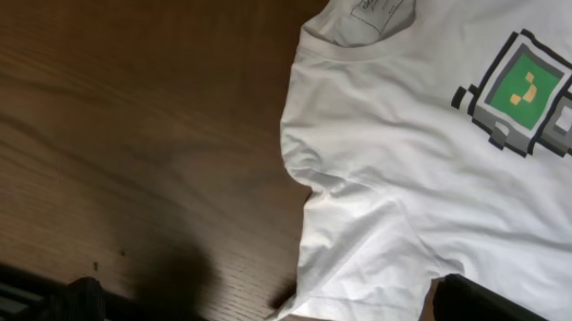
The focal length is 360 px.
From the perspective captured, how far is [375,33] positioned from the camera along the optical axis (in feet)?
1.155

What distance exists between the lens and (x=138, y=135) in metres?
0.356

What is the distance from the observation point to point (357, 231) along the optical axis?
362 millimetres

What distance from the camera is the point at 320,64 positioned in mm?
347

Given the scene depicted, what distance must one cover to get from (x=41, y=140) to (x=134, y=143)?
0.317 ft

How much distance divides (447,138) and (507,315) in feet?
1.013

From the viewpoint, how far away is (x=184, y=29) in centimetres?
35.3

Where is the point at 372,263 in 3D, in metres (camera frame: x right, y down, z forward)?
(0.087, 0.106, 0.363)

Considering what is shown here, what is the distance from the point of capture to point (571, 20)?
359mm

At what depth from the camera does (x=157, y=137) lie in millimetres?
357

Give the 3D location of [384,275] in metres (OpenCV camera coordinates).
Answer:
(0.100, 0.119, 0.364)

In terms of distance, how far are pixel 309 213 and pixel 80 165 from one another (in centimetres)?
24.2

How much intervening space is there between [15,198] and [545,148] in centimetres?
54.5

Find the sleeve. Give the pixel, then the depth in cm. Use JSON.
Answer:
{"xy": [356, 268], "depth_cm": 36.2}

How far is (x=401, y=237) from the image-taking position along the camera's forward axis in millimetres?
365
